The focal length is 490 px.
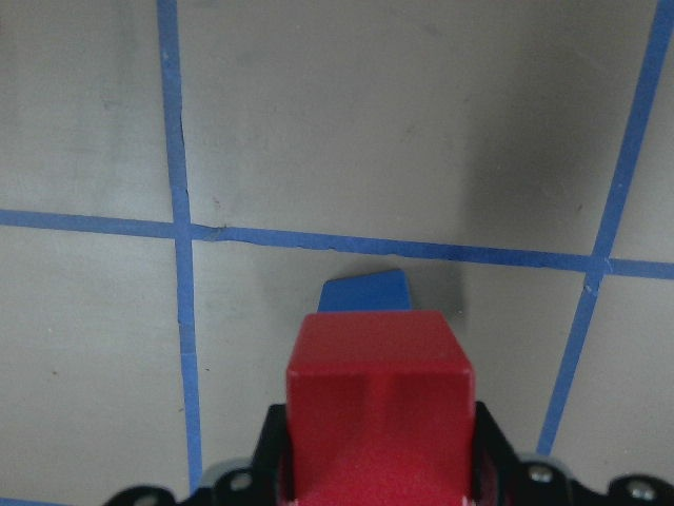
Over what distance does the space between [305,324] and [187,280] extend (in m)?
0.15

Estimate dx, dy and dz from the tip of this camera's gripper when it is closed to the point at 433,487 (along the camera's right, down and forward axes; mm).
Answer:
(14, 6, -27)

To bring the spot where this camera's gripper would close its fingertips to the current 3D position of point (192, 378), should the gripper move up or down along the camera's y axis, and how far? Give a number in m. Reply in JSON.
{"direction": "down", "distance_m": 0.025}

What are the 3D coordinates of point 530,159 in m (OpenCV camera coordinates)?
(0.100, -0.049, 0.256)

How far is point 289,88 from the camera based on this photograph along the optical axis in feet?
0.82

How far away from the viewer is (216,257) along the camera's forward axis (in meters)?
0.29

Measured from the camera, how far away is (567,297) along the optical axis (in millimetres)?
284

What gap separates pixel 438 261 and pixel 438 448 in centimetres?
16.0

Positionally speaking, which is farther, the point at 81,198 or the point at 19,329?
the point at 19,329

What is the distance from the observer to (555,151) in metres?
0.25

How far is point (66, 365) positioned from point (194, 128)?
186 millimetres

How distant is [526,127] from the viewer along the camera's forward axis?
250 millimetres

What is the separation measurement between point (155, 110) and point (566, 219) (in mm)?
228

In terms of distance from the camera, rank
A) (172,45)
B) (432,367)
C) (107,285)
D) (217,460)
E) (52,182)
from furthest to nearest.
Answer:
(217,460), (107,285), (52,182), (172,45), (432,367)

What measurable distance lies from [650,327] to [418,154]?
0.570ft

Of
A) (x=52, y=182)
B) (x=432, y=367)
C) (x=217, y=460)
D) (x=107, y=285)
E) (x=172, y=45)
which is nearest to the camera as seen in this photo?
(x=432, y=367)

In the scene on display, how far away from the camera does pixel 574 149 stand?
0.25 m

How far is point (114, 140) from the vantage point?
266 millimetres

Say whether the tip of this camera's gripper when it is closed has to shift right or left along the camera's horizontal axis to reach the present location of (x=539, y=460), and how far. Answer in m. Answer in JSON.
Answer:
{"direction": "right", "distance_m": 0.036}

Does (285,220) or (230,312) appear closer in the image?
(285,220)

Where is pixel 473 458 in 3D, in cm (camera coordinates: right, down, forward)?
(3.8, 5.7, 13.7)

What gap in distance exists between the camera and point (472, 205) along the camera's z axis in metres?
0.27

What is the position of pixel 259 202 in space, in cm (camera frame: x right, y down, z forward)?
(-4.5, -2.8, 27.4)

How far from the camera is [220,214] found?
0.28 meters

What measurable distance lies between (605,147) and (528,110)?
0.04 metres

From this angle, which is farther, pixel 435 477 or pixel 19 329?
pixel 19 329

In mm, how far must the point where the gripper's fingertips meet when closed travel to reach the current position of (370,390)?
38
